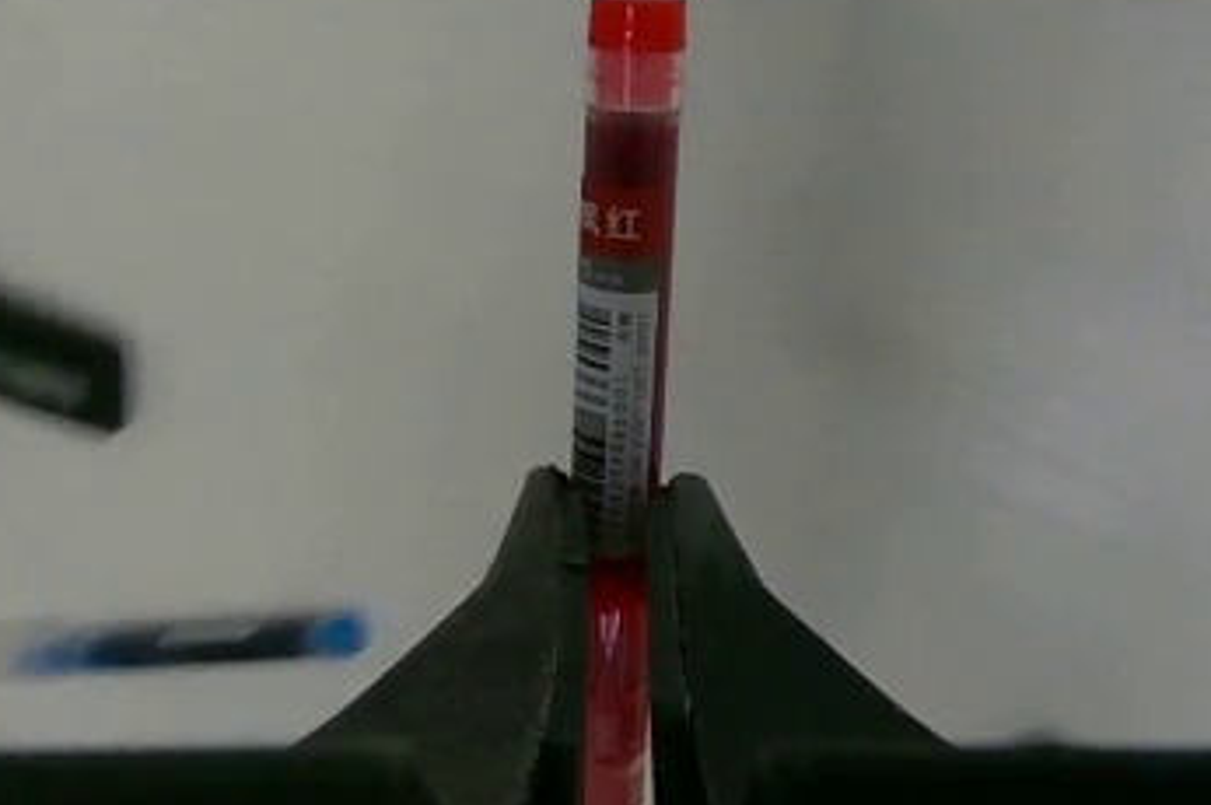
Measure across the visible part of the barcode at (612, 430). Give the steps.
Real size ≈ 2.8 cm
Endpoints: (607, 555), (618, 296)
Size in pixels = √((618 - 607)² + (555 - 296)²) = 259 px
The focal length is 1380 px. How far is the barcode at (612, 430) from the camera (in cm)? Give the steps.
Depth = focal length · real size / size in pixels = 1380 · 2.8 / 259 = 14.9 cm
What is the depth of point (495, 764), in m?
0.075
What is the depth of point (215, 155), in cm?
29.3
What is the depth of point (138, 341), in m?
0.319
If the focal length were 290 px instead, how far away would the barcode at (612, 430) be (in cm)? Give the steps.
Depth = focal length · real size / size in pixels = 290 · 2.8 / 259 = 3.1 cm
